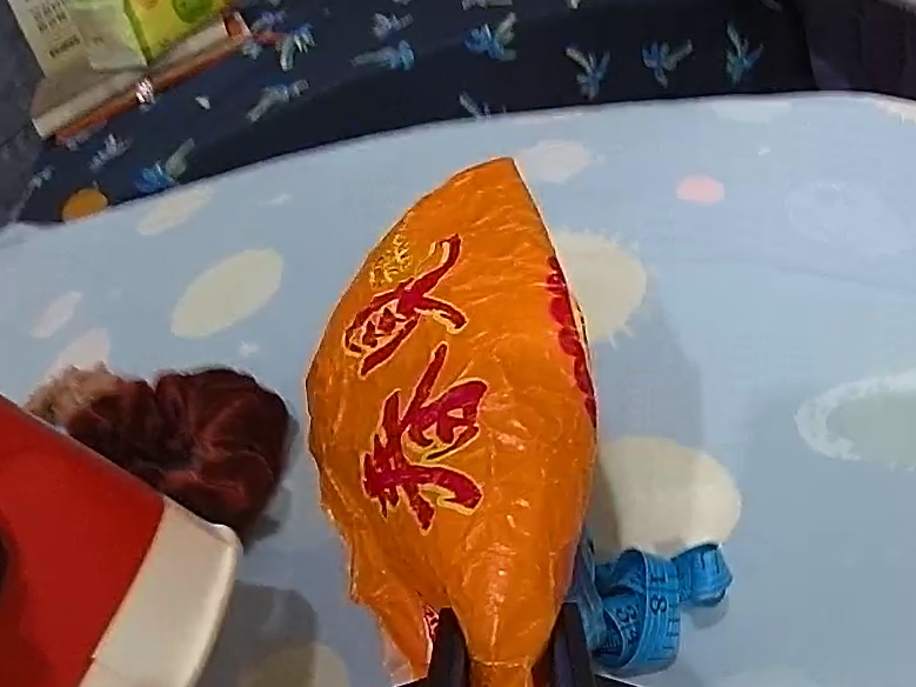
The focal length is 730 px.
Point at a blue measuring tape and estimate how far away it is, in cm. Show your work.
Pixel: (653, 597)
Endpoints: (652, 672), (653, 553)
Size in pixels = sqrt((653 - 652)^2 + (672 - 553)^2) = 119 px
True size: about 2.7 cm
Depth = focal length * true size / size in pixels = 730 * 2.7 / 119 = 16.6 cm
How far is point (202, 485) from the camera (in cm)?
19.5
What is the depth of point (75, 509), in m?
0.120
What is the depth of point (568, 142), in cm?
30.3
